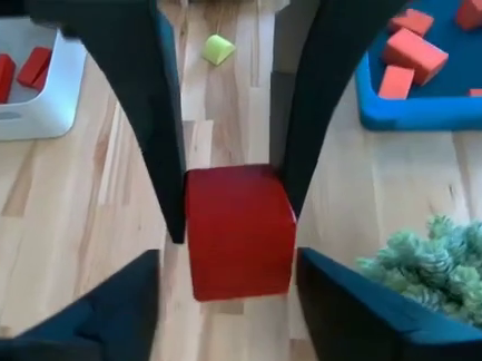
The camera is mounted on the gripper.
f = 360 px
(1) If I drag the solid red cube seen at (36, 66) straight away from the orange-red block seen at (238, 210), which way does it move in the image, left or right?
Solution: left
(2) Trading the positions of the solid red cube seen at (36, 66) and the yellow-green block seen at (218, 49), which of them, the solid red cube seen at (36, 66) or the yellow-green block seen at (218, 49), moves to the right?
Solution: the solid red cube
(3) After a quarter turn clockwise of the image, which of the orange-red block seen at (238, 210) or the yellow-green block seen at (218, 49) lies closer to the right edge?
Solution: the yellow-green block
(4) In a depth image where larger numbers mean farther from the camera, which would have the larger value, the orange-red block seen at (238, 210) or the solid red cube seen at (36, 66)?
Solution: the solid red cube
